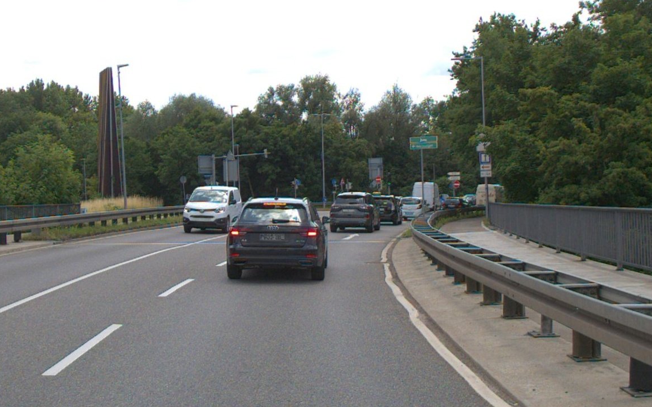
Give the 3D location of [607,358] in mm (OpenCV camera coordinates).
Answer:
(2352, 1241, 7877)

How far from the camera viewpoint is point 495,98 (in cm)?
4725

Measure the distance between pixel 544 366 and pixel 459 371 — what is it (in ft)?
2.28

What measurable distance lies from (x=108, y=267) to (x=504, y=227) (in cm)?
1699

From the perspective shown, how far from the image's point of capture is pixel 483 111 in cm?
5242

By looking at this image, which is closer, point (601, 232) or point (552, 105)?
point (601, 232)

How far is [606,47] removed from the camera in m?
45.2

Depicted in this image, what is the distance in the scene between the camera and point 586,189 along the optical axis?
3671 cm

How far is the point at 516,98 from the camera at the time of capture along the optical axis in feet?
161

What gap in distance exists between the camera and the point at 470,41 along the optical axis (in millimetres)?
54652

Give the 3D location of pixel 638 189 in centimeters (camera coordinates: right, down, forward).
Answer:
(1261, -52, 3810)

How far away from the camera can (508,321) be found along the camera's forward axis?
1035 cm

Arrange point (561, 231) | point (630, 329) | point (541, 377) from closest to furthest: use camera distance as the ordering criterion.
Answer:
point (630, 329)
point (541, 377)
point (561, 231)

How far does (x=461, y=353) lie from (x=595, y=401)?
2414 mm

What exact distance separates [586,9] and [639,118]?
28.8 metres

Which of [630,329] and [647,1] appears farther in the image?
[647,1]

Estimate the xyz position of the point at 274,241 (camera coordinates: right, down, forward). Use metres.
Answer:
(-0.87, 0.62, 15.34)

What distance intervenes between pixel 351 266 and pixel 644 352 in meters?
14.0

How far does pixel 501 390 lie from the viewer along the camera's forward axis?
23.5 feet

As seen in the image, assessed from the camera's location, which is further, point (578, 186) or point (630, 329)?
point (578, 186)

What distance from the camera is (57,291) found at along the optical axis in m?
14.1

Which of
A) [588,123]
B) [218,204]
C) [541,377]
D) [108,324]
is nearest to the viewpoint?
[541,377]

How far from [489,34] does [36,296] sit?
44.4 m
